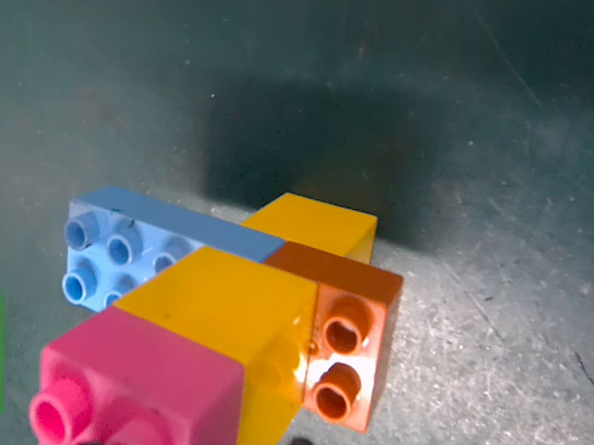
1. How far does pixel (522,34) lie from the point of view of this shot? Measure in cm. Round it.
17
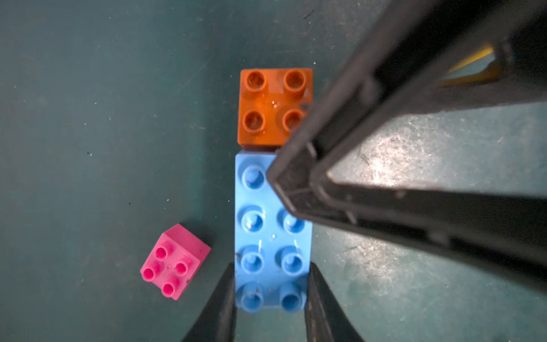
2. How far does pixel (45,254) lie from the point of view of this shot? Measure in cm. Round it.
15
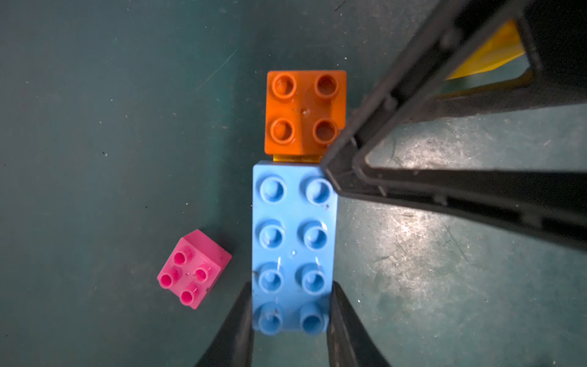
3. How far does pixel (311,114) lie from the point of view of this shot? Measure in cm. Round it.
9
